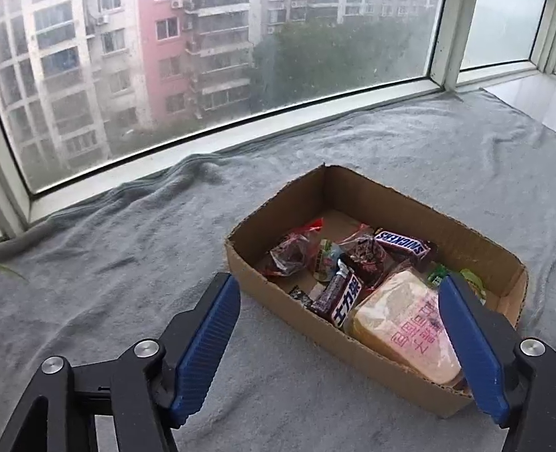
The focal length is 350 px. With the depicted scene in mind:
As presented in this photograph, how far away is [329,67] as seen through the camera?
572 millimetres

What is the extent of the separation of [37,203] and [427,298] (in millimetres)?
502

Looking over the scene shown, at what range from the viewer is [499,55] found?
83.4cm

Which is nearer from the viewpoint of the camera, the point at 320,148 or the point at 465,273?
the point at 465,273

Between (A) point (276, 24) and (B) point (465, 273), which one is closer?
(B) point (465, 273)

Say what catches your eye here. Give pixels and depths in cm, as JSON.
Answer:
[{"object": "dark chocolate bar", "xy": [344, 299], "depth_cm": 30.9}, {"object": "grey blanket", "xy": [118, 258], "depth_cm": 38.1}, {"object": "brown cardboard box", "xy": [461, 232], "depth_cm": 32.8}, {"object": "wrapped bread loaf", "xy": [404, 329], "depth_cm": 26.3}]

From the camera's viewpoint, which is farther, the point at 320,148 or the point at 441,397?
the point at 320,148

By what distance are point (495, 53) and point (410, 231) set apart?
0.860 metres

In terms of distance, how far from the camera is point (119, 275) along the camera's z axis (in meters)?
0.365

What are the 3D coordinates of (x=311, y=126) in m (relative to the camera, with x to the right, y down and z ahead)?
(0.055, -0.167, 0.578)

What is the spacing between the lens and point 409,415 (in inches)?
10.02

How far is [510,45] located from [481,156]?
679 millimetres

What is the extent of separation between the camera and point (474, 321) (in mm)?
84

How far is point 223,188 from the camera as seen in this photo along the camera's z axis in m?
0.470

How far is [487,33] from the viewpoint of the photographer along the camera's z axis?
0.742m

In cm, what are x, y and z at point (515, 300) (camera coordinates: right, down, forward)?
(22.1, 7.8, 27.5)

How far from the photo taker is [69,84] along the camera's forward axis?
369 millimetres

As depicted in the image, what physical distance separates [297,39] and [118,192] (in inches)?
14.09
